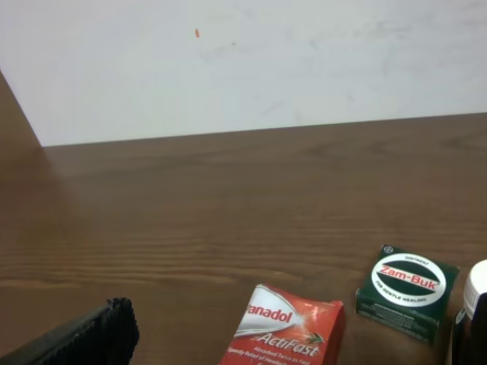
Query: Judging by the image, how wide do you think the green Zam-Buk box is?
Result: 2.4 in
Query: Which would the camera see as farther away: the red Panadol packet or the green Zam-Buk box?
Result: the green Zam-Buk box
